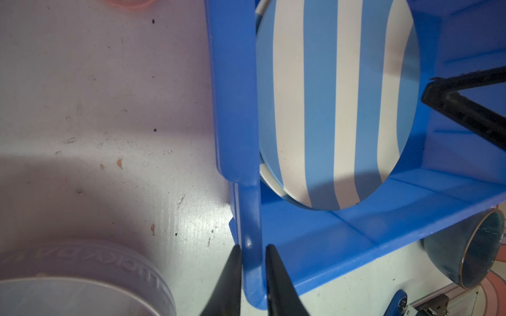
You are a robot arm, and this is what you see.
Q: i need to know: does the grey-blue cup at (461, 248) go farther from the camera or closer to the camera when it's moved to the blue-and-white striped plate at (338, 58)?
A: closer
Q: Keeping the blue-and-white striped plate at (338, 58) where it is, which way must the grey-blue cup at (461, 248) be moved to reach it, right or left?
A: left
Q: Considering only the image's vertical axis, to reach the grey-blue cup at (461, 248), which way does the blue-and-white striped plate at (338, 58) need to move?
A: down
